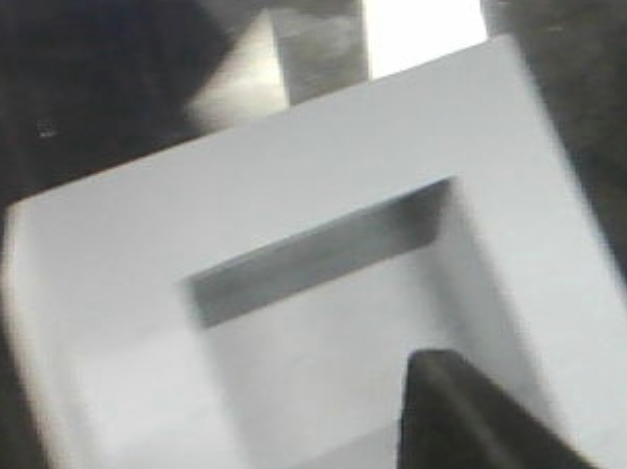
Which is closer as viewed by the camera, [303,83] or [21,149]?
[21,149]

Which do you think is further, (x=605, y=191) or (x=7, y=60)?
(x=605, y=191)

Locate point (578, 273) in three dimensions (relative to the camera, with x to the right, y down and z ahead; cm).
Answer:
(4.3, 0.6, 17.5)

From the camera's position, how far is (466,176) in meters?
0.172

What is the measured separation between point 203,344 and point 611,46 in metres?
0.166

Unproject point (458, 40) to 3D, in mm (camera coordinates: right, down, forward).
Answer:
(37, -50, 266)

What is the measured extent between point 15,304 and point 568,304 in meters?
0.108

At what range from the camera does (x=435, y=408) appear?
115mm

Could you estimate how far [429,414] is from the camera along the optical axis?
116 millimetres

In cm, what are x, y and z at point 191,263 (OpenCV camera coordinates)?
(-1.9, 0.5, 16.0)

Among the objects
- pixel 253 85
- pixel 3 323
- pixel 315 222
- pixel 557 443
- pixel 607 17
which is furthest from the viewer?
pixel 607 17

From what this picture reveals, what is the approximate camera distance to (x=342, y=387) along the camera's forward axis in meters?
0.175

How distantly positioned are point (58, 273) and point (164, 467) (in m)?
0.034

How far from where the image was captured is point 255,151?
164 mm

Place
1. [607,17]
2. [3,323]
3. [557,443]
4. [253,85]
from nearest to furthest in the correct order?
[557,443]
[3,323]
[253,85]
[607,17]

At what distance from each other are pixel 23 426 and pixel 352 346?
0.082m

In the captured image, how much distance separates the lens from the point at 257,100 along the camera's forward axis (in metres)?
0.247

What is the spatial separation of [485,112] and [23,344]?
10.8 cm

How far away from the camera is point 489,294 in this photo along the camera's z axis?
0.175 meters

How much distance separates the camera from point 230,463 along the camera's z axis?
15.5 cm

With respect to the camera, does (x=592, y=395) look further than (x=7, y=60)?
No

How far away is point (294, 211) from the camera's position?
163mm
